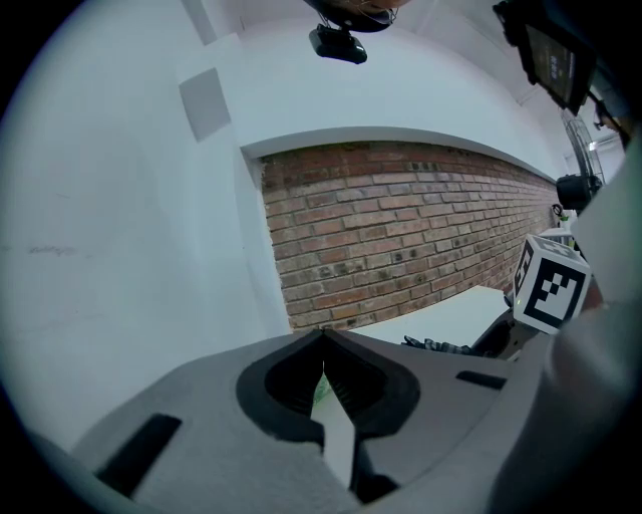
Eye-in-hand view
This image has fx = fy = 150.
Taking the spot at pixel x=244, y=227 as the reference, the spot at pixel x=260, y=156 is farther away by 11 cm.
Taking the spot at pixel x=228, y=222 as the reference, the spot at pixel x=375, y=268 is farther away by 23 cm.
The direct distance between the spot at pixel x=260, y=156 and the spot at pixel x=375, y=268 works out to 67 cm.
A straight line from the spot at pixel x=428, y=244 to the spot at pixel x=211, y=307 would be 89 cm long.
The spot at pixel x=428, y=244 has a depth from the camera of 62 cm.
The Euclidean distance from the spot at pixel x=205, y=152 to the spot at pixel x=228, y=222 measures 29 cm.
Looking through the camera, the spot at pixel x=211, y=307 is about 37 cm away.
